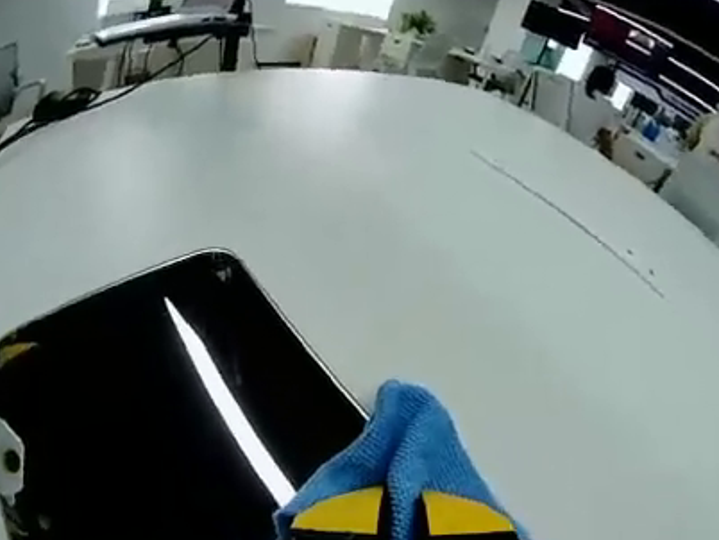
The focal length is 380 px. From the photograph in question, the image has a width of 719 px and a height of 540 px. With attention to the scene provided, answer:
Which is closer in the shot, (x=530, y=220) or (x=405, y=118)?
(x=530, y=220)

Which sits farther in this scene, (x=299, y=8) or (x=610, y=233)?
(x=299, y=8)

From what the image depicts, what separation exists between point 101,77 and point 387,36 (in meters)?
3.053

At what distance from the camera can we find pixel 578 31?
2916mm

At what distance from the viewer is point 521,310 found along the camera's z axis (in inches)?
8.86

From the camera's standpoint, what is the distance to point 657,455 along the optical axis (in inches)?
5.88

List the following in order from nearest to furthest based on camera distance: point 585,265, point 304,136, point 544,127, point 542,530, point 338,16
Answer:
point 542,530, point 585,265, point 304,136, point 544,127, point 338,16

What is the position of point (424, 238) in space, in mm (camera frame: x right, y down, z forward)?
(46, -23, 266)

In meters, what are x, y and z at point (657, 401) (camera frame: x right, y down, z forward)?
(0.202, 0.081, 0.184)

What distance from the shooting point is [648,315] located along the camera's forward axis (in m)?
0.265

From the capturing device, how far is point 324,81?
65.5 centimetres

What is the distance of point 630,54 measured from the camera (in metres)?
1.928

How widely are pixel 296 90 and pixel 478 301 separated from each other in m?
0.492

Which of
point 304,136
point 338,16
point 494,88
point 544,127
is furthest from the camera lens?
point 338,16

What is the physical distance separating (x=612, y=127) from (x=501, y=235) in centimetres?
229.9

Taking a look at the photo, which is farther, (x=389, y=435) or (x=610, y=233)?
(x=610, y=233)

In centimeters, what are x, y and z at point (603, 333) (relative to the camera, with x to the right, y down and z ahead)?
(17.5, 4.0, 22.7)

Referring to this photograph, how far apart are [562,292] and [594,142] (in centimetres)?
219.9

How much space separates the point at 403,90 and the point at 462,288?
25.01 inches

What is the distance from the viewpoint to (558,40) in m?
3.031

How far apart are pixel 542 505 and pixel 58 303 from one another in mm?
263

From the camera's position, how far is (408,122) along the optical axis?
20.35 inches

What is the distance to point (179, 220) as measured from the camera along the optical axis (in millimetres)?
231
